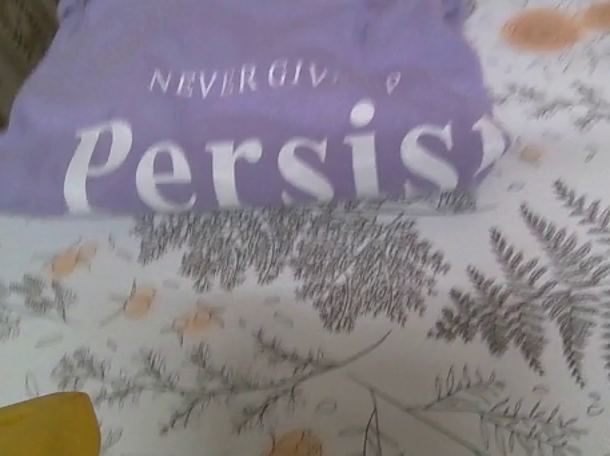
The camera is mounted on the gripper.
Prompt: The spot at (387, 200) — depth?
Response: Somewhere near 22.6 centimeters.

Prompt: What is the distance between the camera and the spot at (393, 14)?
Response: Approximately 23.9 centimeters.

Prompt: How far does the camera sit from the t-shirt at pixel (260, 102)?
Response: Maybe 22.2 centimeters.

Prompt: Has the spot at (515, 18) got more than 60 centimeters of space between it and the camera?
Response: nope

